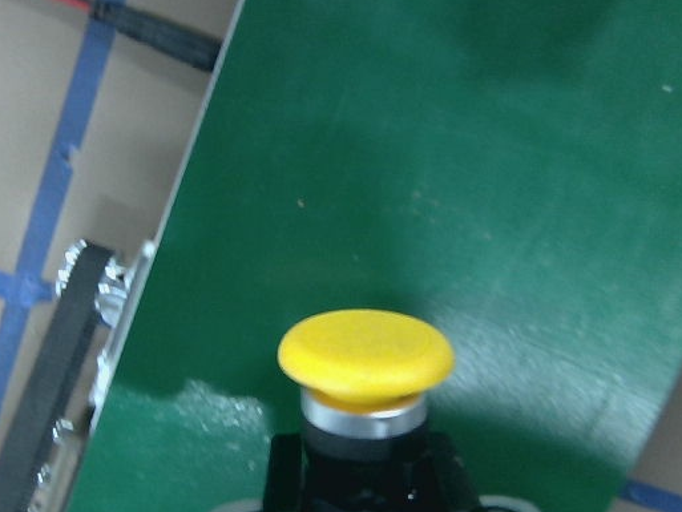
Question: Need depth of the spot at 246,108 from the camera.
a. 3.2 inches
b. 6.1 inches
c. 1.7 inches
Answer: b

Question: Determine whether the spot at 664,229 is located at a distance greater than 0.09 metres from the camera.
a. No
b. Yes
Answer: b

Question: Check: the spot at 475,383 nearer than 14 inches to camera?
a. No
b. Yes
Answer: b

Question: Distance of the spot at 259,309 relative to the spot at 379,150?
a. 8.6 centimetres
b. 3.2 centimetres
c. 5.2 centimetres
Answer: c

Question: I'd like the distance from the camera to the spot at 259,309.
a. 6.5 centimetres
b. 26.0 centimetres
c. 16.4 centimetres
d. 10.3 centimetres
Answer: c

